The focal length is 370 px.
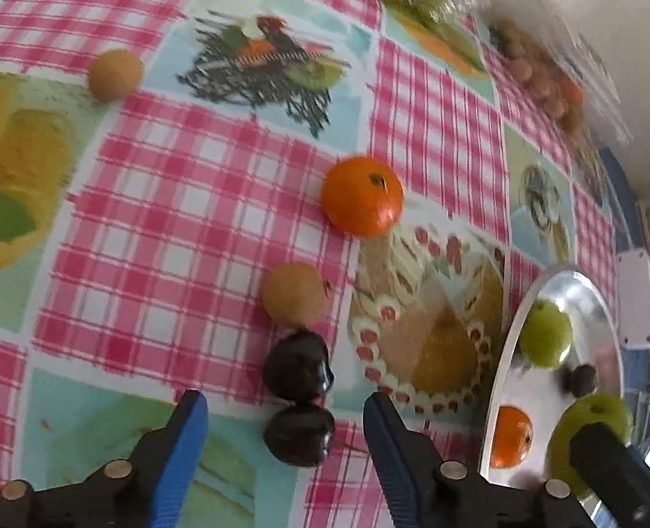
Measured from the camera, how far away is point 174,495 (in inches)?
2.67

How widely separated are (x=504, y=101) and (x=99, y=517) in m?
0.381

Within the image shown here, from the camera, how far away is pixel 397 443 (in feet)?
0.290

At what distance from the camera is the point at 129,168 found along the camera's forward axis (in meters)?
0.138

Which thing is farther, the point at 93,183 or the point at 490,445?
the point at 490,445

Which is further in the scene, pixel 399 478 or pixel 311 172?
pixel 311 172

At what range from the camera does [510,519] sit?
0.202ft

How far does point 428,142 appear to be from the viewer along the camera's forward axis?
0.225m

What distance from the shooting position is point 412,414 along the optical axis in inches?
6.83

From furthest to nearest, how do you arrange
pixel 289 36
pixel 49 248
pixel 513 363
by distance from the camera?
pixel 513 363 → pixel 289 36 → pixel 49 248

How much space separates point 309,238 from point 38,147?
132 mm

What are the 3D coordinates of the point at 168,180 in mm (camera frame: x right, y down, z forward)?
(-66, -37, 145)

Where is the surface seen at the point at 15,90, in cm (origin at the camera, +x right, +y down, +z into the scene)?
(-14.4, -9.1, 11.7)

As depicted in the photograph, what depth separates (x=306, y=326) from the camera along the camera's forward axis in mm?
139

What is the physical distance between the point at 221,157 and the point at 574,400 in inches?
13.08

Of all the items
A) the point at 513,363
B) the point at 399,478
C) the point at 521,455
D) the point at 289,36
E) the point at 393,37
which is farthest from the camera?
the point at 393,37

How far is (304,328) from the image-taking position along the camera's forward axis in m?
0.140

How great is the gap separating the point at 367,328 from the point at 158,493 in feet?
0.413

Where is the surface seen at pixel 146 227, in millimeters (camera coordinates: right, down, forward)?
(-71, -16, 136)

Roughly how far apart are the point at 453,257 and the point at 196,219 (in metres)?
0.144

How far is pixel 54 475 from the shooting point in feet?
0.309

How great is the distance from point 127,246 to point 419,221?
0.493ft
